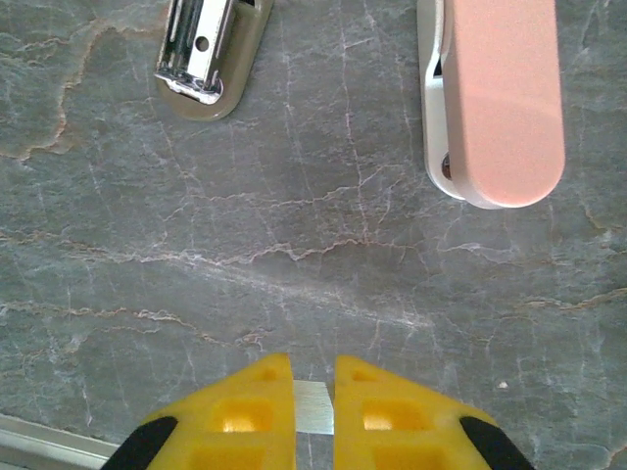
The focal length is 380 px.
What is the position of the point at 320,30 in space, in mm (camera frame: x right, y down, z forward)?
(1, -63, 120)

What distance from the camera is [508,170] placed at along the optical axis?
0.280 ft

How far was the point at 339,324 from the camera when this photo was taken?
143 mm

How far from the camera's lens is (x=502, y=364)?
0.141m

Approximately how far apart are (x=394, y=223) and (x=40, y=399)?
6.63 inches

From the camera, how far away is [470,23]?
85 mm

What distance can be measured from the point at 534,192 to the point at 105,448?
0.196 m

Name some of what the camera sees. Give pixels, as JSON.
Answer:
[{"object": "thin grey staple strip", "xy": [313, 408]}]

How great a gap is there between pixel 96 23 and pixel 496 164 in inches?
5.16

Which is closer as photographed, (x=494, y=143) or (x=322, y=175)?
(x=494, y=143)

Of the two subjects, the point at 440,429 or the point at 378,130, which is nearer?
the point at 440,429

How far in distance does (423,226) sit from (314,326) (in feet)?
0.179

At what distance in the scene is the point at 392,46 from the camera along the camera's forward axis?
0.390ft

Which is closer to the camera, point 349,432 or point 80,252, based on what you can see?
point 349,432

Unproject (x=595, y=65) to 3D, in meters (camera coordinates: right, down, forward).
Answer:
(0.084, -0.051, 0.115)

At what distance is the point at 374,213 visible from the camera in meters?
0.132

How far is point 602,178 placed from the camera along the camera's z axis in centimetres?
12.3

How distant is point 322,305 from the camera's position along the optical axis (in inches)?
5.59
